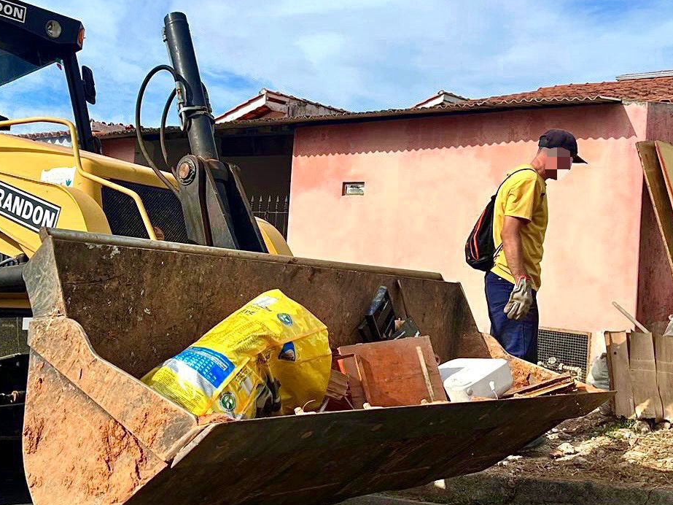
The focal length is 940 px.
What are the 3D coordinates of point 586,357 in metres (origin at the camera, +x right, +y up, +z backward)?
(2.73, -1.15, -10.50)

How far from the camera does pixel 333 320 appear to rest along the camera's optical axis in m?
4.54

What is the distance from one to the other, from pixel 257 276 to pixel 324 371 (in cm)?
64

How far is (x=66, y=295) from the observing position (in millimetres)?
3420

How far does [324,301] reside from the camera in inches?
177

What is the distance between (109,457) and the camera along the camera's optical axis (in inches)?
118

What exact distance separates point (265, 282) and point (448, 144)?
826 cm

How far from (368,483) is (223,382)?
94 cm

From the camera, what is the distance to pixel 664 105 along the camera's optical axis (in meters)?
10.7

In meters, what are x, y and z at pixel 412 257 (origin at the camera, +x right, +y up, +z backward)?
(0.99, -0.07, -12.45)

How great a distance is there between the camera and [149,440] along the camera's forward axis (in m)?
2.87

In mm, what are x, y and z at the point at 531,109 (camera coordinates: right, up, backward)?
(2322, 1714, -11401)

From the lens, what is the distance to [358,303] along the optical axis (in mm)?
4698

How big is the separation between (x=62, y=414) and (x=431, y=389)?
5.24 feet

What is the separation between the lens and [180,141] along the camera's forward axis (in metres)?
15.4

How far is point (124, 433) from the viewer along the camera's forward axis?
9.75 ft

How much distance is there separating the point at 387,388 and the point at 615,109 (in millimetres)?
7682

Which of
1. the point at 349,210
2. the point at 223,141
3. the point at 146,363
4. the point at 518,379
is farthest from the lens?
the point at 223,141

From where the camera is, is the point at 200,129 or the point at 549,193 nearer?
the point at 200,129

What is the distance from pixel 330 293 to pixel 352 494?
3.29ft

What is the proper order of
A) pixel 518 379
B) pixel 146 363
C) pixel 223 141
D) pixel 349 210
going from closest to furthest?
pixel 146 363
pixel 518 379
pixel 349 210
pixel 223 141

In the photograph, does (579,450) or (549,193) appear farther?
(549,193)
